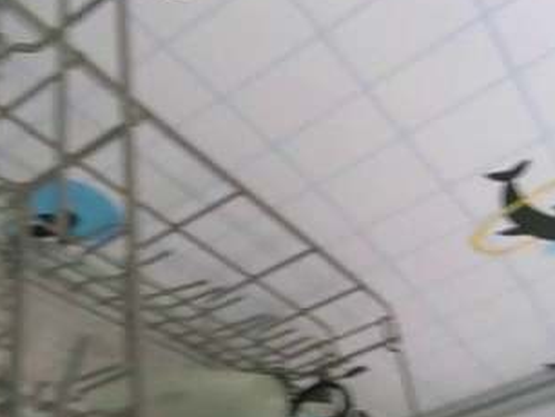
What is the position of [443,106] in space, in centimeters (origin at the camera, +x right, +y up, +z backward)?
(12.5, 7.6, -55.9)

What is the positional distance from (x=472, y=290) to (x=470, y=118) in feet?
0.842

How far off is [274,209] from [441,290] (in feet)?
0.795

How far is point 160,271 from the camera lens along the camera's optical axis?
662 millimetres

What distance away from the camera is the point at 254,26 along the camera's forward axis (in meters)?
0.481

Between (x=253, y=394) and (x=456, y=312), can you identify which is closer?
(x=253, y=394)

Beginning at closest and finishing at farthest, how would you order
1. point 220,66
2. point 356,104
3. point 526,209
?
1. point 220,66
2. point 356,104
3. point 526,209

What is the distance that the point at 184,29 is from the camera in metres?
0.475

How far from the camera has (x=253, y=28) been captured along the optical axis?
1.582 feet

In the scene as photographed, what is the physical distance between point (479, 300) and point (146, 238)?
379mm

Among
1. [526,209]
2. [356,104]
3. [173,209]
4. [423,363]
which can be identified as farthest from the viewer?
[423,363]

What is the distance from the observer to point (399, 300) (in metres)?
0.761

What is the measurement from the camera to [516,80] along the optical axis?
55.2cm

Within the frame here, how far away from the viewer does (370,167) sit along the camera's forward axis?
23.61 inches

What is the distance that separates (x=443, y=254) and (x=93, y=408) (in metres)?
0.378

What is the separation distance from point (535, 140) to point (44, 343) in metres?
0.425

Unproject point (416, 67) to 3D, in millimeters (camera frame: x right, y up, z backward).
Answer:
(98, 98, -528)

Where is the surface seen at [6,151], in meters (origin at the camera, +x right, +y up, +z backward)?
(-0.202, 0.042, -0.528)

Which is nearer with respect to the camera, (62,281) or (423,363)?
(62,281)

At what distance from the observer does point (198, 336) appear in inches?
26.86

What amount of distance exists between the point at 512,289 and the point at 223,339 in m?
0.318

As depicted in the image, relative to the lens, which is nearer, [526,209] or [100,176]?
[100,176]

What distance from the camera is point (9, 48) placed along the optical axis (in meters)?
0.451
